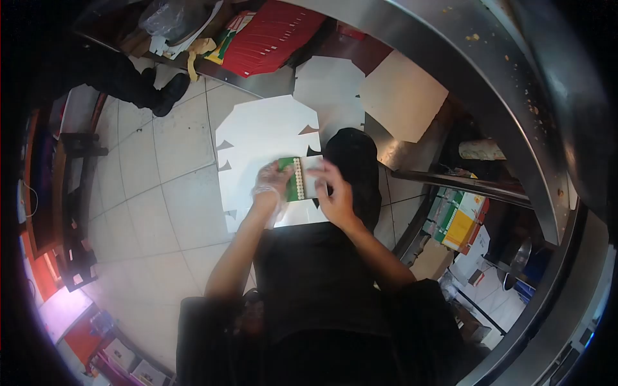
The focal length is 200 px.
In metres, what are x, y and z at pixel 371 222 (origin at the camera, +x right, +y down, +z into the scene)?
(0.154, 0.065, 0.573)

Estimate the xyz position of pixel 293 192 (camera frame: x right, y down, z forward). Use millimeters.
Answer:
(-61, -19, 470)

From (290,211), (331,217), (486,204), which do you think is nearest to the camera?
(331,217)

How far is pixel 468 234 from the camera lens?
0.72 metres

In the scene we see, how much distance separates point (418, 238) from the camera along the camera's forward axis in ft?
2.67

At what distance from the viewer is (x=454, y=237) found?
718mm

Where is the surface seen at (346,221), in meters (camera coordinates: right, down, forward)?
(0.058, 0.045, 0.426)

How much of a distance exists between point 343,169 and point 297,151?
0.15 metres

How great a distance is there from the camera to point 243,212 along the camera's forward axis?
48.6 cm

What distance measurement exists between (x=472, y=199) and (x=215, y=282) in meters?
0.97

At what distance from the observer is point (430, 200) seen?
0.80 m

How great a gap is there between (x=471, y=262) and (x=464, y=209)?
16.20 inches

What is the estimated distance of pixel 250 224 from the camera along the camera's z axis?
39.1 cm

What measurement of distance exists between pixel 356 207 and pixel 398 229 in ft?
1.74

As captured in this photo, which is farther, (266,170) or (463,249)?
(463,249)

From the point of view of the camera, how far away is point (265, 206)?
404 millimetres

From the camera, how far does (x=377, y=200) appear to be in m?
0.59

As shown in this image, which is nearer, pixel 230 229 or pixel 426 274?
pixel 230 229

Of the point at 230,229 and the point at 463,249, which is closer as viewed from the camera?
the point at 230,229

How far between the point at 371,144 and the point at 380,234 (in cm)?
53.2

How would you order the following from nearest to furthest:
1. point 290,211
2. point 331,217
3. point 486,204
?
1. point 331,217
2. point 290,211
3. point 486,204

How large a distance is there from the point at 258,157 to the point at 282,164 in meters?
0.07

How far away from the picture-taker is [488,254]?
0.86 meters
